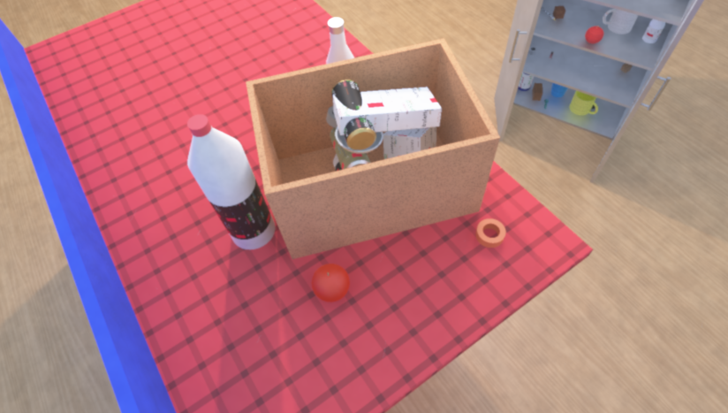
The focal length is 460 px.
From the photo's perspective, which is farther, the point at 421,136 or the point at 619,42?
the point at 619,42

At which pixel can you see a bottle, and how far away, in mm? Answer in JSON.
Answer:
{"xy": [229, 184], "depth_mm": 728}

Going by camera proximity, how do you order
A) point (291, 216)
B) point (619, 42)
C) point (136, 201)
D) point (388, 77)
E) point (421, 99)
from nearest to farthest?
point (291, 216)
point (421, 99)
point (388, 77)
point (136, 201)
point (619, 42)

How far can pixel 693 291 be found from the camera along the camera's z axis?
1567mm

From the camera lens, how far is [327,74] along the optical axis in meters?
0.860

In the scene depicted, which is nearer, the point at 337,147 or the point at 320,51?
the point at 337,147

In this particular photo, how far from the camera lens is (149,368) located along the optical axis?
0.747 metres

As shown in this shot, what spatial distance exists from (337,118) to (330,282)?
11.31 inches

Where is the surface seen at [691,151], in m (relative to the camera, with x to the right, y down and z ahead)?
(1.339, -0.224, 1.885)

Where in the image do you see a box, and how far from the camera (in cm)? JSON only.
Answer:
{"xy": [392, 110], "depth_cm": 80.5}

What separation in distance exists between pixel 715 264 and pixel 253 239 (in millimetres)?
1626

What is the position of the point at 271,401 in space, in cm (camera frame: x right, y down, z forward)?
(-14.9, 31.4, 74.6)

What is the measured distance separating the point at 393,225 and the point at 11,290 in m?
1.633

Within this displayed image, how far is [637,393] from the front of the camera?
140.4 cm

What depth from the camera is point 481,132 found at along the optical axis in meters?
0.777

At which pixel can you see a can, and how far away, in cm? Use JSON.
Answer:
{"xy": [356, 126], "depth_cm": 78.1}

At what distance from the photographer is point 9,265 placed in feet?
5.842

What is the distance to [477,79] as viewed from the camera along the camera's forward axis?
2.188 meters

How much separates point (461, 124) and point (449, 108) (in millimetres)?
64

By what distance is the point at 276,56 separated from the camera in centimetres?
121.4
